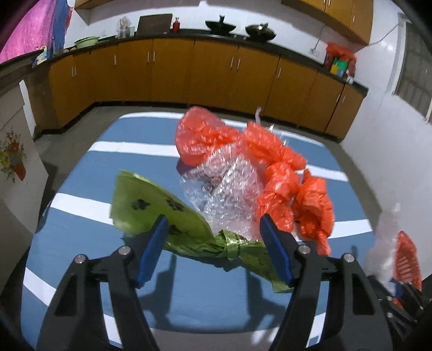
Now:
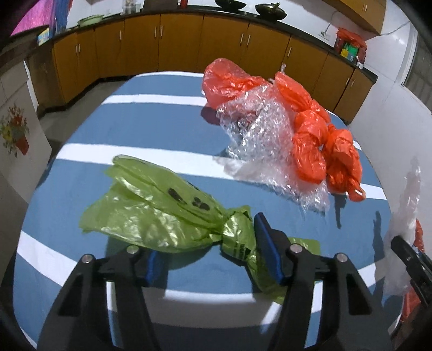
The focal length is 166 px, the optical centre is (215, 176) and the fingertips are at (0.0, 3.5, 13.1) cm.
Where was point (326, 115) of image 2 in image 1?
[299, 163]
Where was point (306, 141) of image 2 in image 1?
[270, 201]
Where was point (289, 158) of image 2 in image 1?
[252, 217]
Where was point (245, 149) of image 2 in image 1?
[207, 215]
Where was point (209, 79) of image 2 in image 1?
[181, 134]
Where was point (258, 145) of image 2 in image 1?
[220, 210]
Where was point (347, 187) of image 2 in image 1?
[317, 238]
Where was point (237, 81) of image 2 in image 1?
[209, 134]
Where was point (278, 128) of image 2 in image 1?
[243, 190]
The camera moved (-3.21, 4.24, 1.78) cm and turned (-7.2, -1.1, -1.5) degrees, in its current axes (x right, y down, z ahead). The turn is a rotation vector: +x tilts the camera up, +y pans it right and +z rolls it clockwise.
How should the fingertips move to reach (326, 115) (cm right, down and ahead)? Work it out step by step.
In image 1: (299, 163)
Lens distortion: too large to triangulate
Depth ≈ 17.2 cm
Right of the camera ≈ 14.6 cm
Down from the camera ≈ -8.1 cm
From the fingertips = (right, down, depth) − fingertips = (14.6, -8.1, 17.2) − (0.0, 3.5, 13.1) = (14.6, -11.6, 4.1) cm
Between the fingers? no
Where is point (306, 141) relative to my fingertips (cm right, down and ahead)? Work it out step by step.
In image 1: (270, 201)
Lens distortion: too large to triangulate
Depth ≈ 14.9 cm
Right of the camera ≈ 9.3 cm
Down from the camera ≈ -3.6 cm
From the fingertips = (right, down, depth) − fingertips = (9.3, -3.6, 14.9) − (0.0, 3.5, 13.1) = (9.3, -7.1, 1.8) cm
Between the fingers? no
